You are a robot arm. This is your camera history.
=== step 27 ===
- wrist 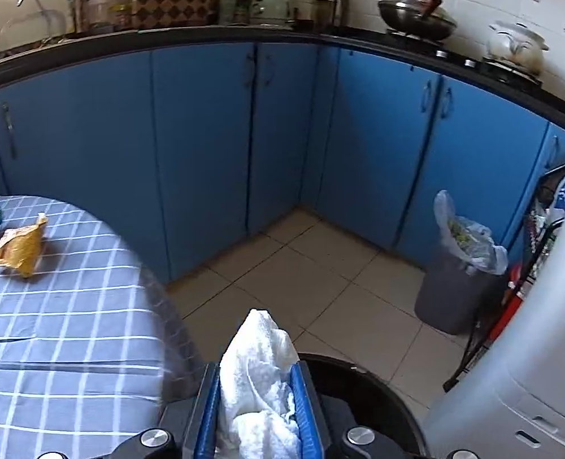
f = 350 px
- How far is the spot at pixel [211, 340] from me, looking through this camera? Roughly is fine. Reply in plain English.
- That's 95 centimeters.
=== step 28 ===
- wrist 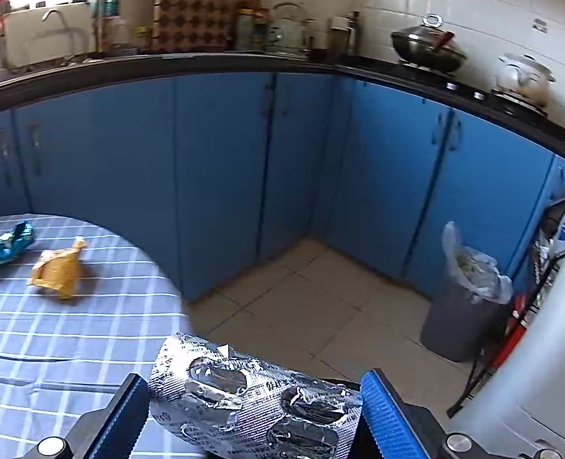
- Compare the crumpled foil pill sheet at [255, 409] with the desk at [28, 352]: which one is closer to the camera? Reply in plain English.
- The crumpled foil pill sheet is closer.
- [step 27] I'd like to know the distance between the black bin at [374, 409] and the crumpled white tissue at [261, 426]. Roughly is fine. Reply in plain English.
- Somewhere around 25 centimeters.
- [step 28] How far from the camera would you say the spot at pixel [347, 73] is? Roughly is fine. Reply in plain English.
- 120 centimeters or so.
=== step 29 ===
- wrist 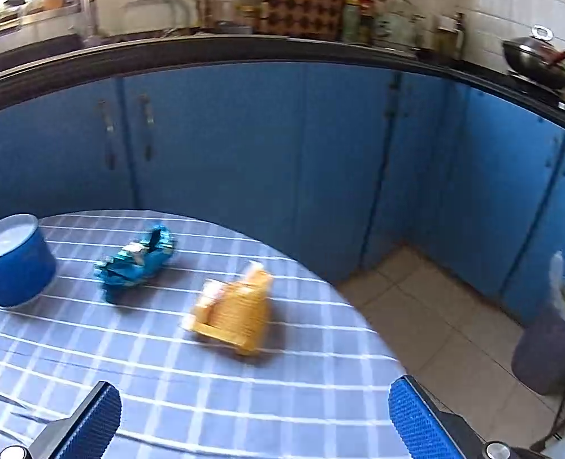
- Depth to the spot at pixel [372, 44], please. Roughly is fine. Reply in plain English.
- The spot at pixel [372, 44] sits about 131 centimeters away.
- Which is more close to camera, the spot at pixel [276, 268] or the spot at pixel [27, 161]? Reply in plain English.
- Looks like the spot at pixel [276, 268].
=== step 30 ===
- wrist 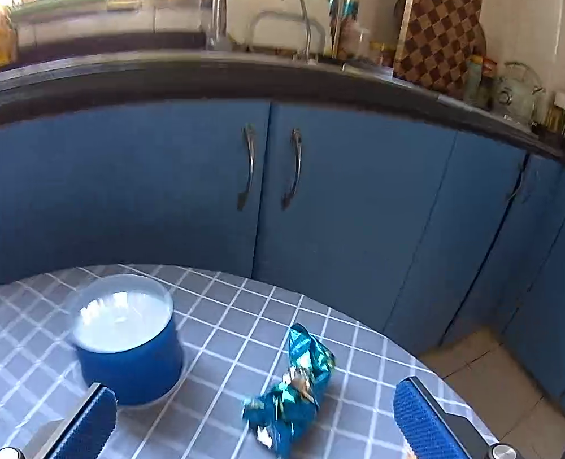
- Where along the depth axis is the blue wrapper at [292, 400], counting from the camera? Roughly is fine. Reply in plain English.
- I'd say 19 centimeters.
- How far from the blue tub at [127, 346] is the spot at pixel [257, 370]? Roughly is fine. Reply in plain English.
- Estimated: 10 centimeters.
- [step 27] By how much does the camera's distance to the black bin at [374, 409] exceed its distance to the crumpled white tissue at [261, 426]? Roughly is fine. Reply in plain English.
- Looks like 21 centimeters.
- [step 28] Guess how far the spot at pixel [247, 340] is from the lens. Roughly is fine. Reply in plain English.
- About 104 centimeters.
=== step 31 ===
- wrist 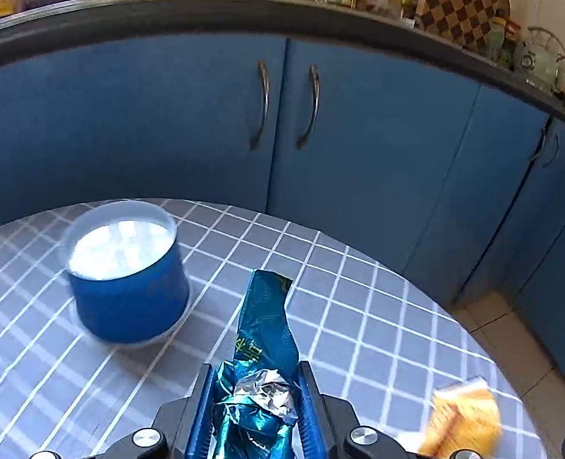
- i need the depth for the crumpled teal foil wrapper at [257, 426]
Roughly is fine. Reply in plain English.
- It's about 8 centimeters away.
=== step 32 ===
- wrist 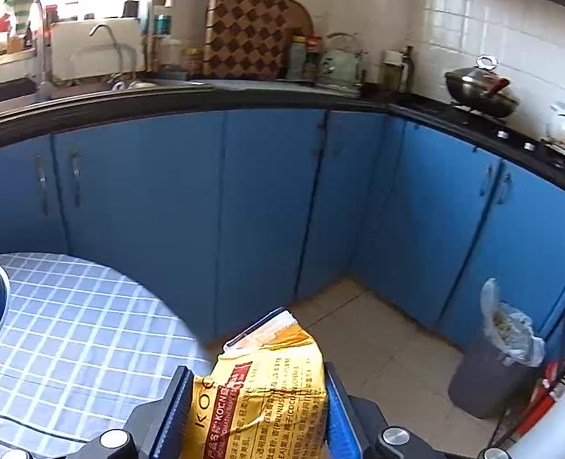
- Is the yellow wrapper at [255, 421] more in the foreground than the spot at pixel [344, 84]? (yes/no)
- yes
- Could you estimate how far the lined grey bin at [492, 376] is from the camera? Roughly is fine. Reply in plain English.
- About 86 centimeters.
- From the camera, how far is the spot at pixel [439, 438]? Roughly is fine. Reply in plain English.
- The spot at pixel [439, 438] sits about 85 centimeters away.
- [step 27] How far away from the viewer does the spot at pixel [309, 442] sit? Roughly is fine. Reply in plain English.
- Looks like 7 centimeters.
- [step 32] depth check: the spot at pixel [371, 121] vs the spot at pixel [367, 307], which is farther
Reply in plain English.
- The more distant is the spot at pixel [367, 307].
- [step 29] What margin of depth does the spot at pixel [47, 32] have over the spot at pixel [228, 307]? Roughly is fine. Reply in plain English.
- Around 45 centimeters deeper.
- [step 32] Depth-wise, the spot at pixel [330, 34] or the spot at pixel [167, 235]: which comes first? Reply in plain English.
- The nearer one is the spot at pixel [167, 235].
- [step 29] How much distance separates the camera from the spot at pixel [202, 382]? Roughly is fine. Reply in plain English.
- Maybe 20 centimeters.
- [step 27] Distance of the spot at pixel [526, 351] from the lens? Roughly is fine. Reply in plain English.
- I'd estimate 47 centimeters.
